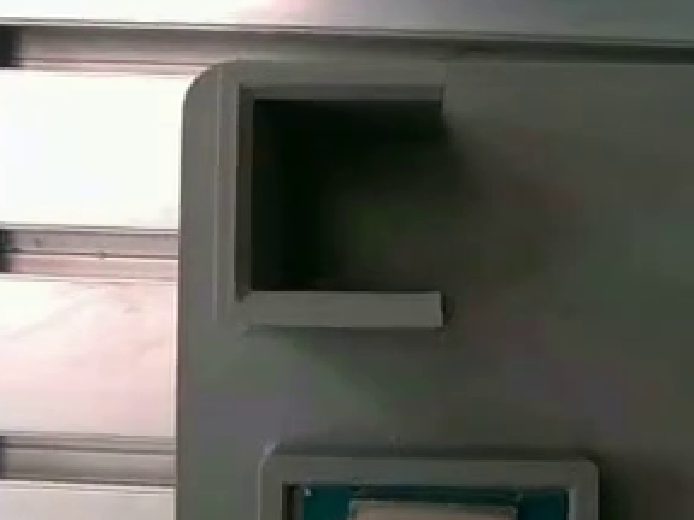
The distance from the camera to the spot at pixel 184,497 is 177 millimetres.
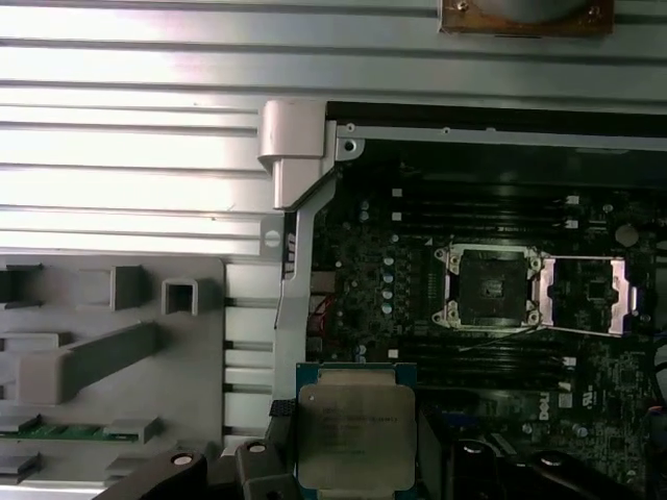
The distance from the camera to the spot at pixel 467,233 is 358 millimetres.
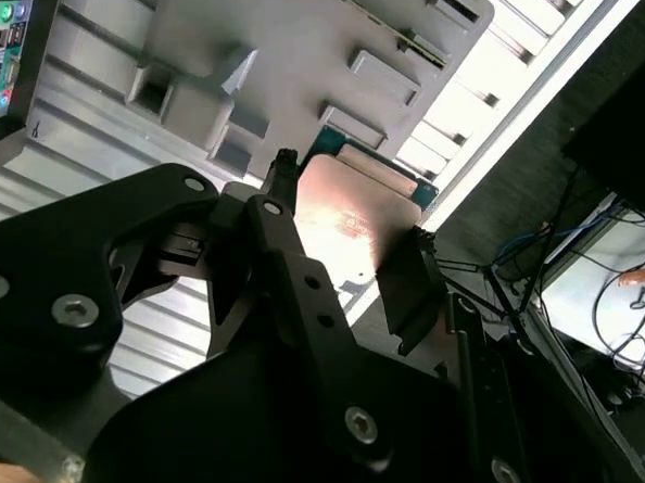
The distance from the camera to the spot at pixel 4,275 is 62 millimetres.
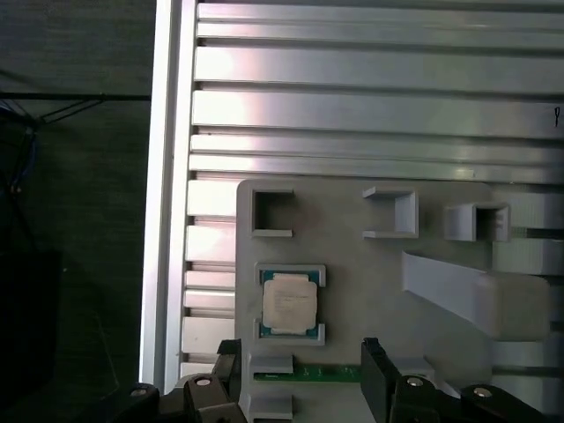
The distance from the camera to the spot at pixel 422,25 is 308 millimetres.
